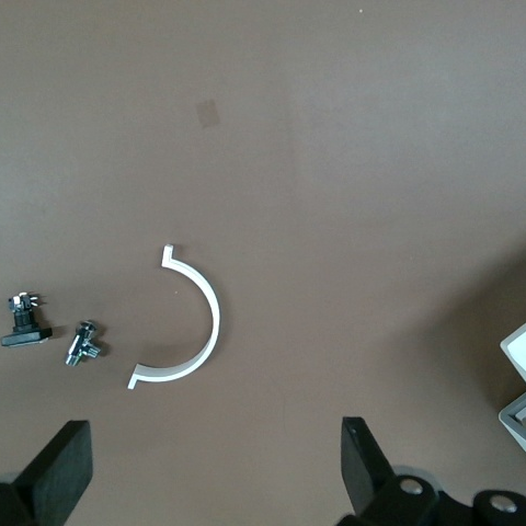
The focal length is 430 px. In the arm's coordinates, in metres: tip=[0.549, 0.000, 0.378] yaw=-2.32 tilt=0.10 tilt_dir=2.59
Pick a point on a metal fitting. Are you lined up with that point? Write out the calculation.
Metal fitting: pixel (83, 342)
Spot straight below the gripper: (231, 259)
Gap right in the picture ≈ -0.192 m
Gap up in the picture ≈ -0.101 m
Picture right, in the arm's axes = (cos(yaw), sin(yaw)) = (cos(-2.32), sin(-2.32)) = (-0.681, -0.732)
Picture up, in the arm's axes = (-sin(yaw), cos(yaw)) = (0.732, -0.681)
Move = gap right × picture right + gap up × picture up = -0.192 × (-0.681, -0.732) + (-0.101) × (0.732, -0.681) = (0.057, 0.209) m
Goal = tip + move = (0.549, 0.000) + (0.057, 0.209) = (0.606, 0.209) m
Length of the move = √(0.057² + 0.209²) = 0.217 m
Lined up (within 0.02 m)? 0.217 ≥ 0.02, so no
